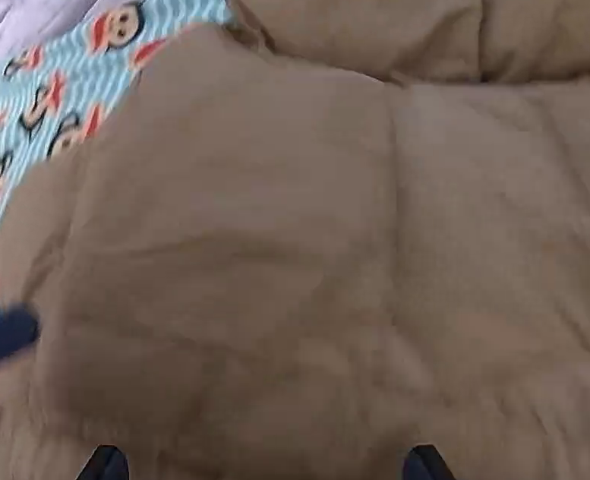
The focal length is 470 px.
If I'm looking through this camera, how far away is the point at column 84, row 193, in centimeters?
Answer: Around 24.0 centimeters.
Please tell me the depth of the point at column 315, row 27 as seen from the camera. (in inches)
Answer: Estimated at 8.3 inches.
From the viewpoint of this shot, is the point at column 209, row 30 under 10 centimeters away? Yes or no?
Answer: No
